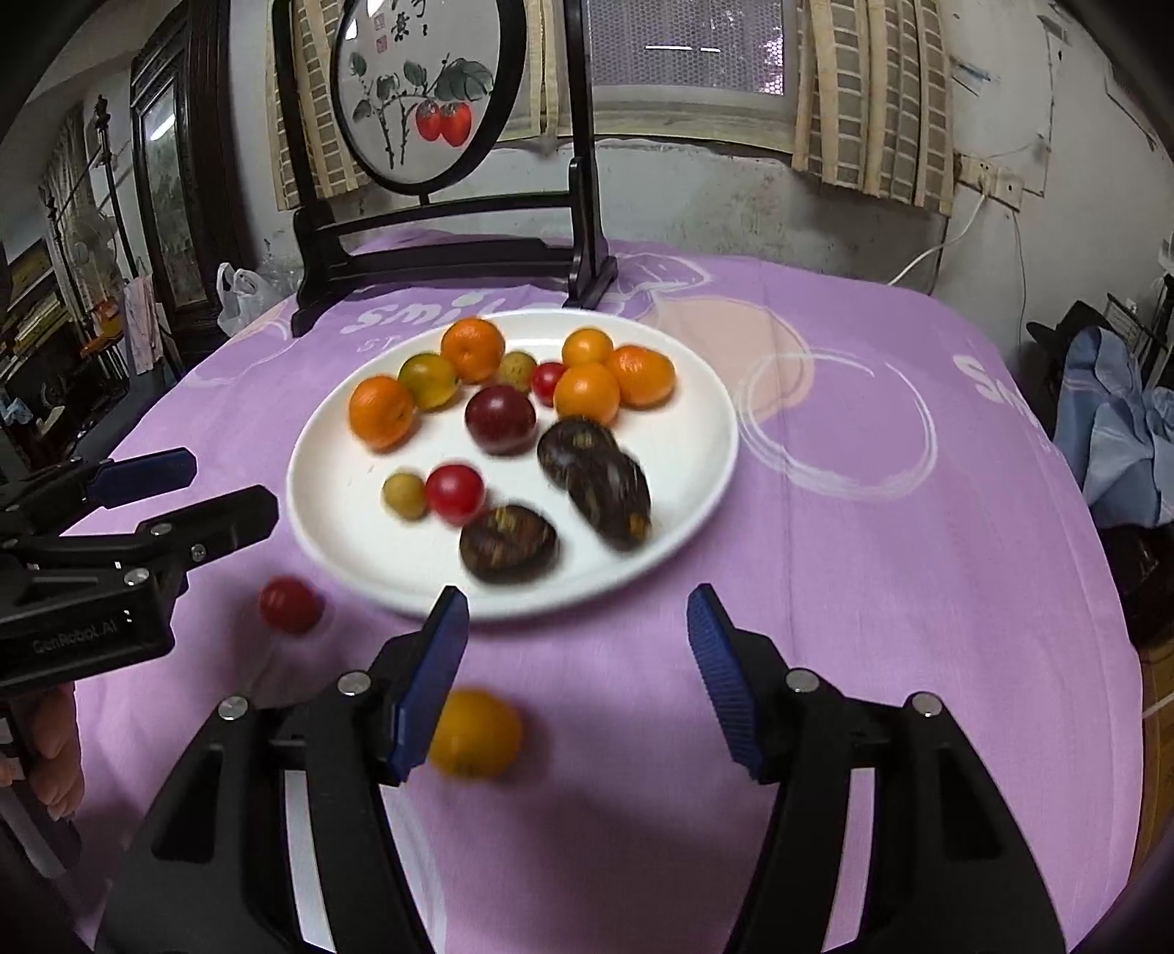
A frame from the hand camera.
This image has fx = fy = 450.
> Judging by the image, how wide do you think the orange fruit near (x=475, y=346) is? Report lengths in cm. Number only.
3.9
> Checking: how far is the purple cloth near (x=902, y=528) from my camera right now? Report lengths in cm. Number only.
19.9
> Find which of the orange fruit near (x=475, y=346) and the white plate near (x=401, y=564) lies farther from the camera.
orange fruit
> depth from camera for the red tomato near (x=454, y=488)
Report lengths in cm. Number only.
20.8
